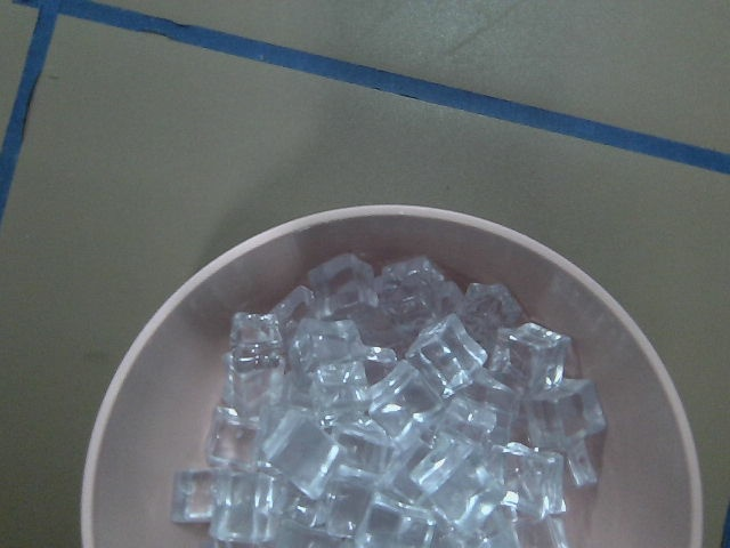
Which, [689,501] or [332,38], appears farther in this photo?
[332,38]

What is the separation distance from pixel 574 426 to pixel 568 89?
0.167 m

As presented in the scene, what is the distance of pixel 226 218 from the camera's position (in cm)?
27.0

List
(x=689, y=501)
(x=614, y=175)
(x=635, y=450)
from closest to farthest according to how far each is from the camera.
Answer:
(x=689, y=501), (x=635, y=450), (x=614, y=175)

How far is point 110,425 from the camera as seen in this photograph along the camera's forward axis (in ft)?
0.570

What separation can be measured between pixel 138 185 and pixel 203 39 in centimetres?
8.2

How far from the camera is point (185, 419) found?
0.715 feet

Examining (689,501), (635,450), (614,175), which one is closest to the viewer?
(689,501)

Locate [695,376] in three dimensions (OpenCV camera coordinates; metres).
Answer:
(0.167, 0.053, 0.268)

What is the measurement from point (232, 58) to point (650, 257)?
23.7cm

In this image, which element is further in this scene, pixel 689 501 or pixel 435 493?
pixel 435 493

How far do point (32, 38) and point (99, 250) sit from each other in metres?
0.116

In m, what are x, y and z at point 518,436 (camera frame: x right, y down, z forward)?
(0.061, 0.066, 0.211)

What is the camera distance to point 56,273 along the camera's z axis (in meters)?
0.270

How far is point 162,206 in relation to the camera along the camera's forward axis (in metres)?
0.270

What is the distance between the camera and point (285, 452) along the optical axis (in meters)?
0.195

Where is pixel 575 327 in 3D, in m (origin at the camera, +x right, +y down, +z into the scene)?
(0.079, 0.021, 0.199)

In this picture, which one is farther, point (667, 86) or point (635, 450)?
point (667, 86)

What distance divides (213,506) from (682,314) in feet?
0.788

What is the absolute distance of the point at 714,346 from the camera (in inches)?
10.54

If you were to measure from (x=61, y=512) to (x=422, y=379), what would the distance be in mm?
204

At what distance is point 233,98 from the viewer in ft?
0.887

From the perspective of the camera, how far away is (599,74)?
269mm
